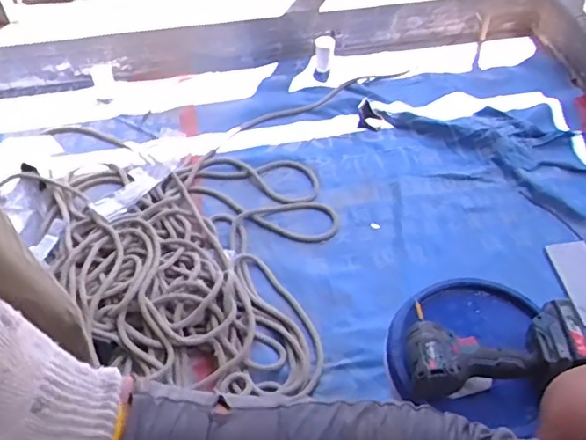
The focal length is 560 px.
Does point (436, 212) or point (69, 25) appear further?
point (69, 25)

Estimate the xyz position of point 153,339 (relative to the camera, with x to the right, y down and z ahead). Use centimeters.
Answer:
(-26.4, 22.6, 109.0)

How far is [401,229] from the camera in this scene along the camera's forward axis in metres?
1.245

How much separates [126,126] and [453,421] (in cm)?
134.8

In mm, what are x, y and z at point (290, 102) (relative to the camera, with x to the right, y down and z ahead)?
(-7, -321, 1548)

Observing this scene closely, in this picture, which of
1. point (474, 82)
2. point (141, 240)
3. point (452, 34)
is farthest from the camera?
point (452, 34)

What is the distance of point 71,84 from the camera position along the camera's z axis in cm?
164.9

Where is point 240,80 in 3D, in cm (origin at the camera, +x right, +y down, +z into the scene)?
(-15.0, -39.8, 162.8)

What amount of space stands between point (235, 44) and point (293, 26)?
0.176 meters

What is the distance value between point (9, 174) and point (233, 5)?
90.1 centimetres

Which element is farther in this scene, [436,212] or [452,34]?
[452,34]

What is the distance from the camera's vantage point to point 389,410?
0.396 m

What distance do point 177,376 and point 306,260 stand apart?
35.4 cm

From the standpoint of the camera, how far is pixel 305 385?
1.032 metres

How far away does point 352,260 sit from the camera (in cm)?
121.3

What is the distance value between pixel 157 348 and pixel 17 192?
57.7 centimetres

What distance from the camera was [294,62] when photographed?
172.0 cm

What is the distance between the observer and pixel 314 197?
53.26 inches

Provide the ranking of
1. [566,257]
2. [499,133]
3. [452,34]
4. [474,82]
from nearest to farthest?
[566,257], [499,133], [474,82], [452,34]

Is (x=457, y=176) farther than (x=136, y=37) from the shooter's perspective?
No

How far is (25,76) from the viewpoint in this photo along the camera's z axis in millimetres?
1638

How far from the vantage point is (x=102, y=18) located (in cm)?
180.2

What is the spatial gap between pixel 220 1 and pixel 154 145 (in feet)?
2.236
